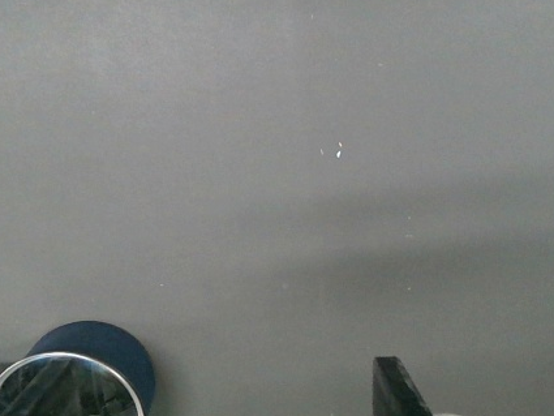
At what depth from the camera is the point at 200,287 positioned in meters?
0.595

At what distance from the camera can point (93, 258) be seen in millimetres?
580

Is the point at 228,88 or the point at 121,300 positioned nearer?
the point at 228,88

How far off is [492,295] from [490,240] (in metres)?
0.069

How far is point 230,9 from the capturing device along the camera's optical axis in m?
0.521

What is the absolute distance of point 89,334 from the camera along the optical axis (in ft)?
1.895

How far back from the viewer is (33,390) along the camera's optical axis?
12.6 cm

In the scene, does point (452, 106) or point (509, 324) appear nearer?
point (452, 106)

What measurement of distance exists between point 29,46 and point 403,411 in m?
0.541

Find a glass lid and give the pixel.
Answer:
[86,398]

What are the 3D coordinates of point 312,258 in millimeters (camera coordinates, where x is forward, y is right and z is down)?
(592, 40, 59)

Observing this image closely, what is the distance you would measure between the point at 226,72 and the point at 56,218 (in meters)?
0.254

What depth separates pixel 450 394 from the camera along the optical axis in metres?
0.643

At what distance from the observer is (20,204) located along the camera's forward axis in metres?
0.560

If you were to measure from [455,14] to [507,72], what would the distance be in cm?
8.5

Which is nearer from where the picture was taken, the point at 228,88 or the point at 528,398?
the point at 228,88

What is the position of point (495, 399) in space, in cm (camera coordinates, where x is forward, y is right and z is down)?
(64.7, 27.6, 24.2)

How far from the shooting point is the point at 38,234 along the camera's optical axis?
1.870 ft
